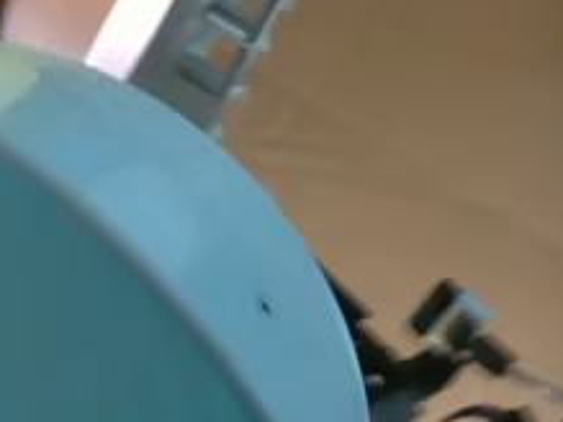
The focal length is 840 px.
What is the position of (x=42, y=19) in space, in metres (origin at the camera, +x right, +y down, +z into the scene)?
(-0.100, -0.081, 0.356)

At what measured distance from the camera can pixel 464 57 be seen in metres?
1.037

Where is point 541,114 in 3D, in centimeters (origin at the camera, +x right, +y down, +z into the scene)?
(33.6, -12.5, 105.1)

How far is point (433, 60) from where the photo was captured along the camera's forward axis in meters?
1.037

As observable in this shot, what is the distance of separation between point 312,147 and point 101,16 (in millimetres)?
717

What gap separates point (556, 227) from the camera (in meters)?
1.079

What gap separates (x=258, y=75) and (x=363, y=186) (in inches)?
7.58

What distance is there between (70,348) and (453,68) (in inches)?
38.20

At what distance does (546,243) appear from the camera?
1082 mm

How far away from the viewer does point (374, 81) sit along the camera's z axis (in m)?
1.040

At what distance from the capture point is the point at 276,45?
1033 mm

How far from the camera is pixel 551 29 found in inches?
40.67

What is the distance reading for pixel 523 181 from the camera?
3.498ft

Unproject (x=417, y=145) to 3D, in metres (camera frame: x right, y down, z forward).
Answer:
(0.175, -0.084, 1.055)

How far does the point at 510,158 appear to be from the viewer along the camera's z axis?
106.1cm
